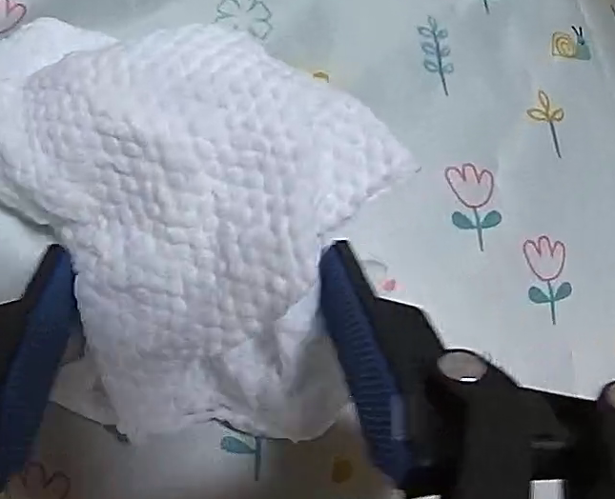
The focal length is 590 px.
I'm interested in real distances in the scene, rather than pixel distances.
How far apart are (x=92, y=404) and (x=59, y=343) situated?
0.083 ft

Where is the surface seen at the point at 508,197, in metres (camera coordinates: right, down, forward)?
(0.056, -0.012, 0.158)

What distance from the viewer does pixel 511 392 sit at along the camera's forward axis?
8.0 centimetres

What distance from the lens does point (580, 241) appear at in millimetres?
161

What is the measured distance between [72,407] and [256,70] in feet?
0.27

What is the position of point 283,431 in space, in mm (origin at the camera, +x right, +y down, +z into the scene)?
(-4, 40, 124)

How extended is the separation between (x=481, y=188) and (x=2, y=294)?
0.12m

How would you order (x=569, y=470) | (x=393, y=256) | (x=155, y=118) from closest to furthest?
(x=569, y=470) < (x=155, y=118) < (x=393, y=256)

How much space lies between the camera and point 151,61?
0.374 feet

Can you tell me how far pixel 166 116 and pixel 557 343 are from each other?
0.386 feet

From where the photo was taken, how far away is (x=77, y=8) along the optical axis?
0.455ft

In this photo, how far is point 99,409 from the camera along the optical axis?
4.58 inches

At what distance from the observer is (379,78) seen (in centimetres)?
15.7

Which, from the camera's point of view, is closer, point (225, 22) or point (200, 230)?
point (200, 230)

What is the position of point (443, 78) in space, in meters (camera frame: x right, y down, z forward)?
(0.041, -0.047, 0.162)

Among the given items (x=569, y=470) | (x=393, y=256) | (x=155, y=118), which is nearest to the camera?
(x=569, y=470)

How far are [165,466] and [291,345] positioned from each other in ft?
0.13

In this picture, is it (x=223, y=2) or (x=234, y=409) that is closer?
(x=234, y=409)

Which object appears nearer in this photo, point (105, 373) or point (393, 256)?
point (105, 373)

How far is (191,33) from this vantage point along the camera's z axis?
0.12 metres

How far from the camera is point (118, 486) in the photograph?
0.12 meters

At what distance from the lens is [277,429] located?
0.12 m

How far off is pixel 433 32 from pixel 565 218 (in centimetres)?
6.8
